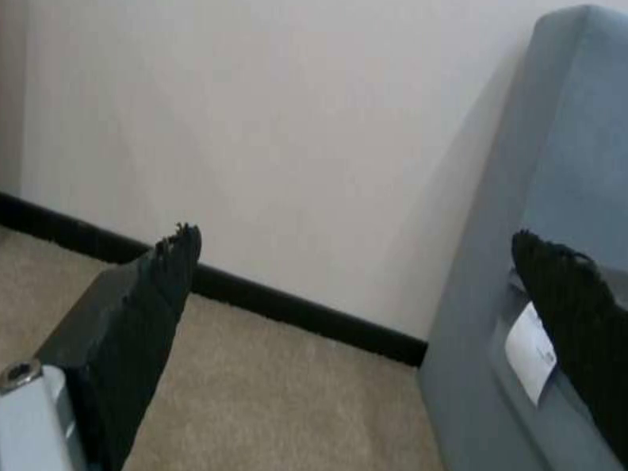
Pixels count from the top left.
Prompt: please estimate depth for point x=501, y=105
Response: It's about 69.8 centimetres away.

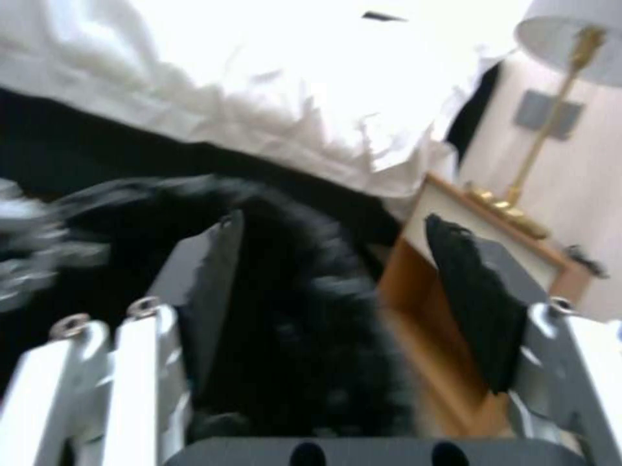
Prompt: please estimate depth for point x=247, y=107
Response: It's about 59.2 centimetres away.

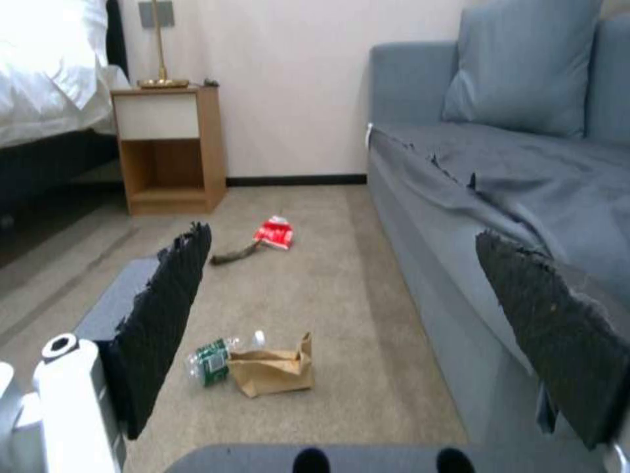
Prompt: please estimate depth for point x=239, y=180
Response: It's about 189.1 centimetres away.

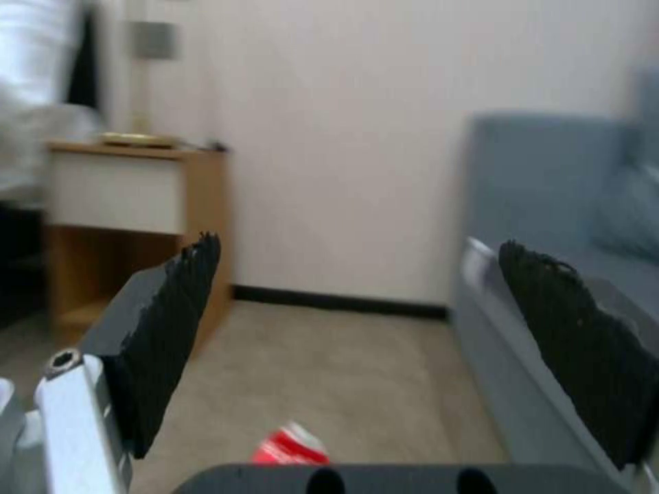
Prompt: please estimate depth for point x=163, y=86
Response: It's about 120.9 centimetres away.

